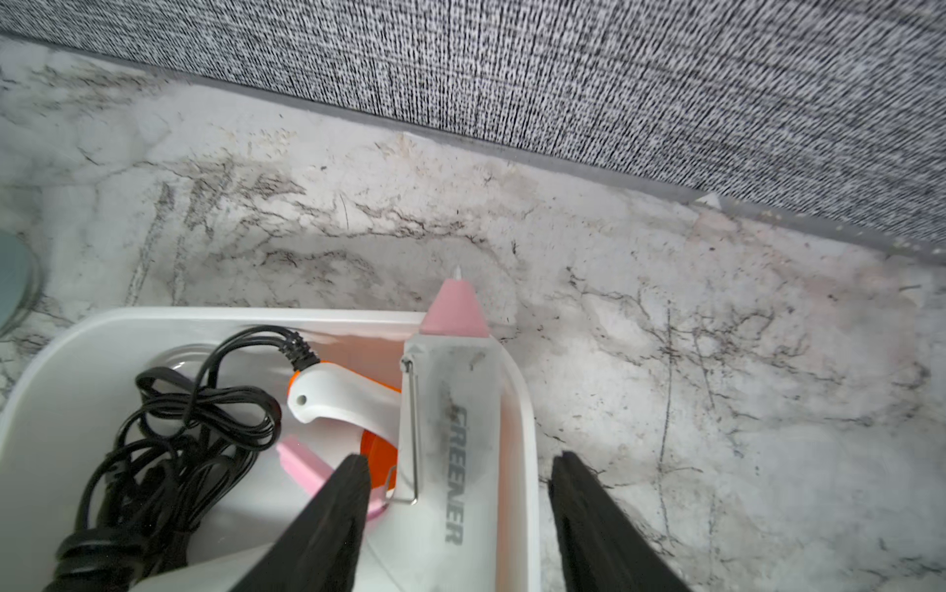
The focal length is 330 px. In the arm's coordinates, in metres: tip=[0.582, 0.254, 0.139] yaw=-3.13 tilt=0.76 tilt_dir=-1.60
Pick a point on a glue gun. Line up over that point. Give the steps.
Glue gun: at (449, 411)
Where the gripper would land: (460, 460)
Error right in the image: about -0.005 m
Error up in the image: about 0.016 m
Image right, in the arm's axes = (cos(yaw), sin(yaw)) = (cos(-3.13), sin(-3.13)) = (-1.000, -0.012)
Image up, in the arm's axes = (-sin(yaw), cos(yaw)) = (0.012, -1.000)
Move = error right * image right + error up * image up = -0.005 * (-1.000, -0.012) + 0.016 * (0.012, -1.000) = (0.005, -0.016) m
New position = tip + move = (0.582, 0.254) + (0.005, -0.016) = (0.587, 0.238) m
Distance to move = sqrt(0.005^2 + (-0.016)^2) = 0.017 m
Lined up already (within 0.02 m)? 0.017 < 0.02, so yes
